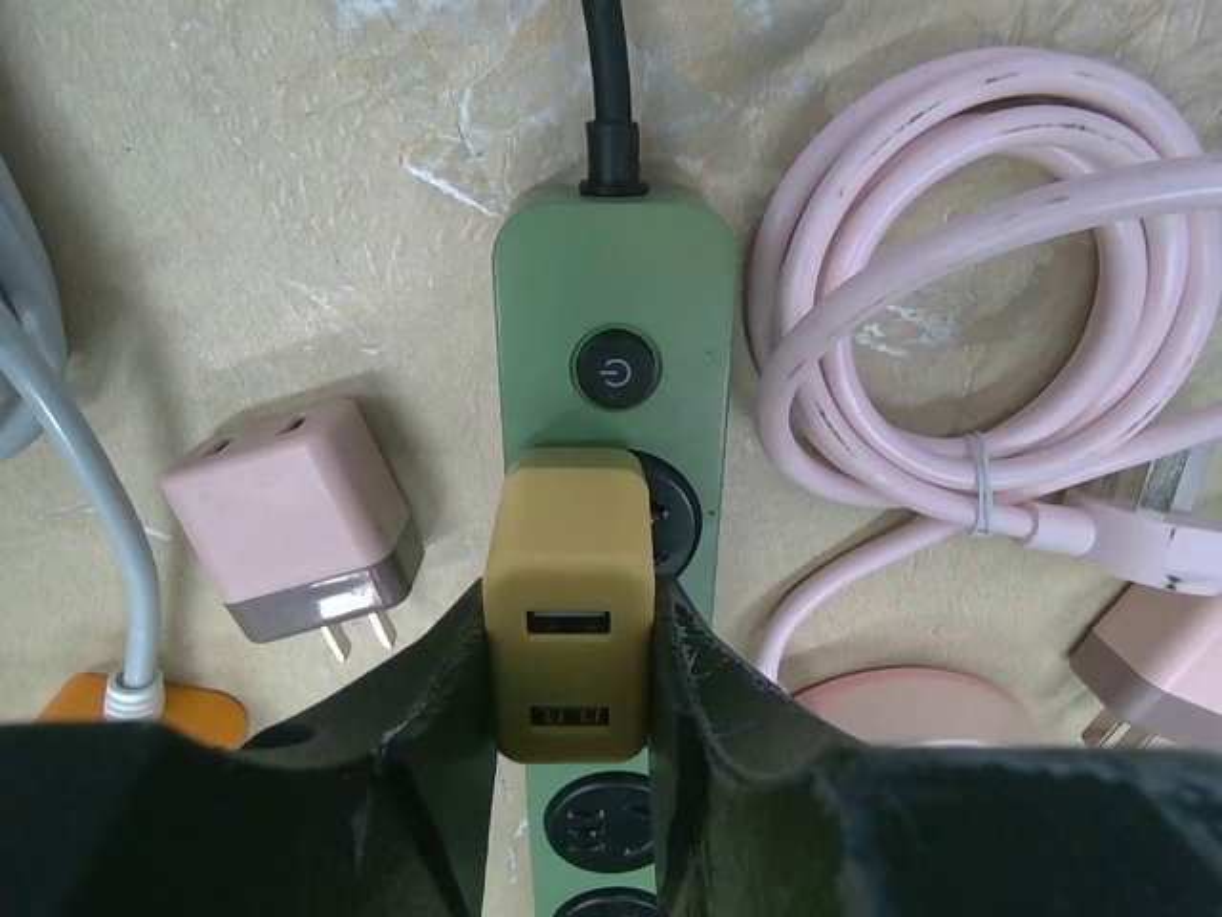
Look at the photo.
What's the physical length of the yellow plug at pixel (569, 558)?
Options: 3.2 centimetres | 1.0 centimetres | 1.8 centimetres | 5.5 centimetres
5.5 centimetres
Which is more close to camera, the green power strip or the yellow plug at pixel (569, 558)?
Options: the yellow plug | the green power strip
the yellow plug
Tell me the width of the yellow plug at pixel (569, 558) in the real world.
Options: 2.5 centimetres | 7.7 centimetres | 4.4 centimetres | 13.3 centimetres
2.5 centimetres
